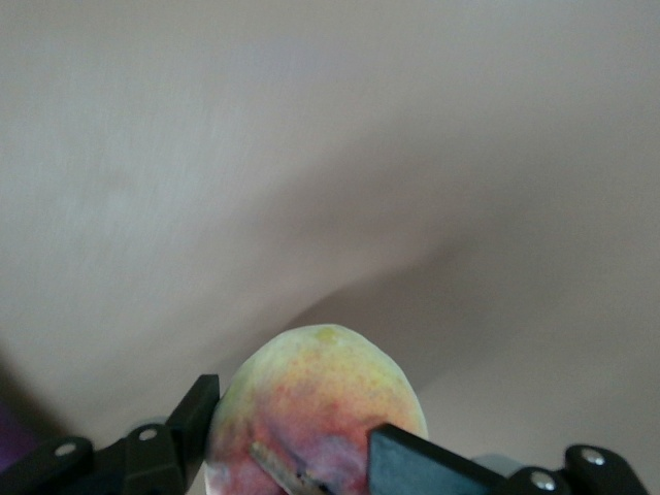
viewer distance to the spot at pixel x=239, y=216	19.9 cm
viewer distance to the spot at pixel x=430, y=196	20.4 cm
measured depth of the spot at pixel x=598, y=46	20.0 cm
